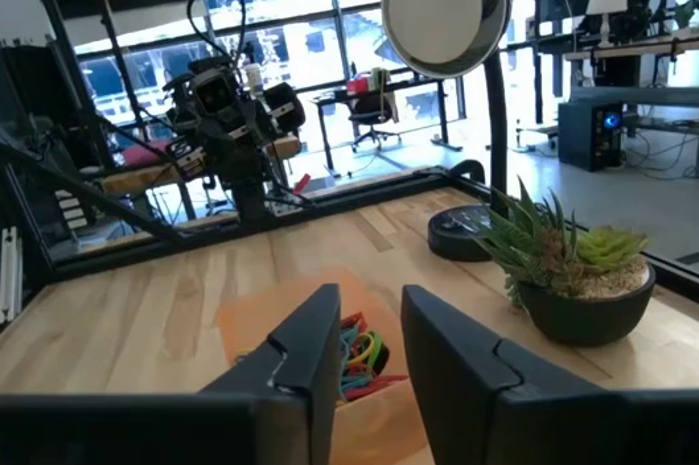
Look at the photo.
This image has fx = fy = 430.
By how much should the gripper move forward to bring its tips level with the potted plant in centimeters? ~20 cm
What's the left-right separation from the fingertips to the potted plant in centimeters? right by 18 cm
